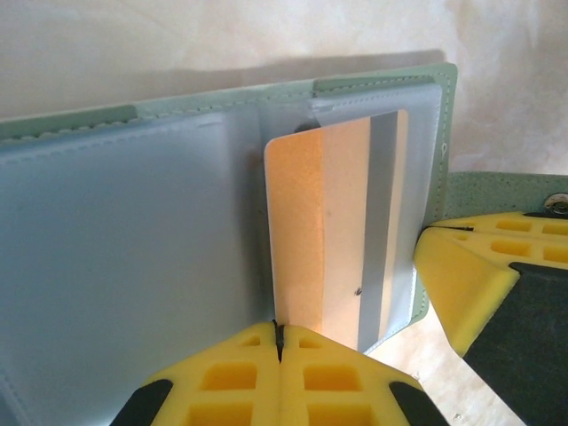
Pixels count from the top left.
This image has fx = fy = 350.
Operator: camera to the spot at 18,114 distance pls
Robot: Close to 6.4 centimetres.
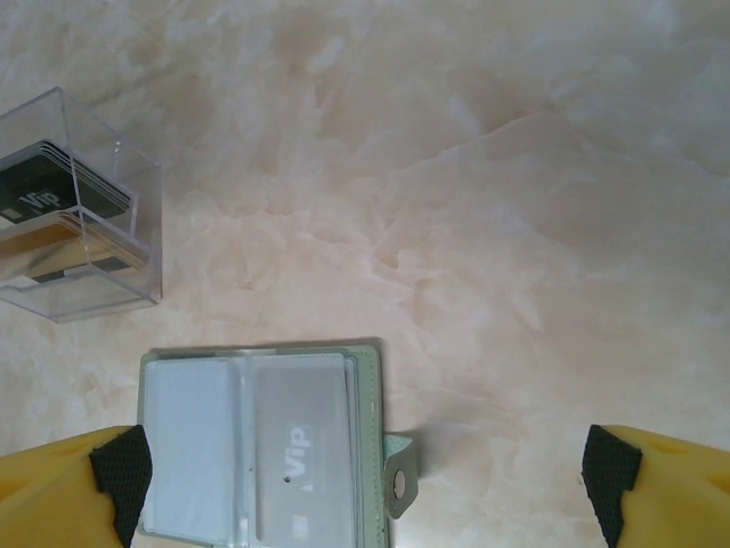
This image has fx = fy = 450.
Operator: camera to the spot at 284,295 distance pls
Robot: Close to 24.1 centimetres.
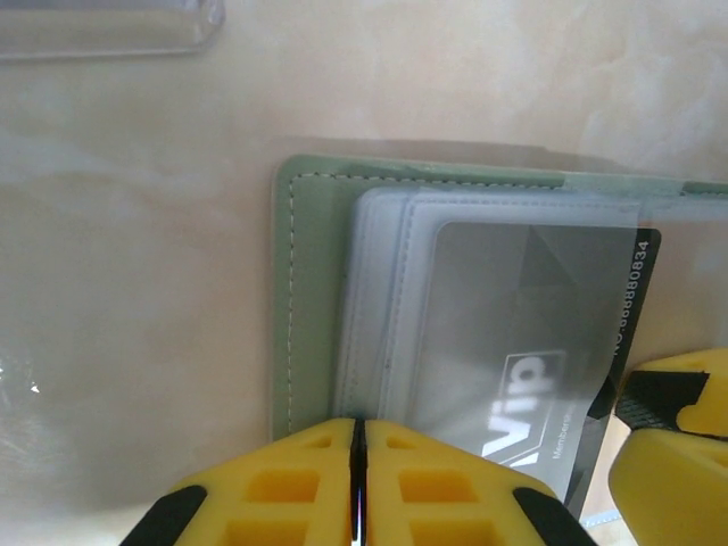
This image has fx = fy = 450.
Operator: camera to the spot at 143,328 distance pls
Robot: Close to 7.6 centimetres.
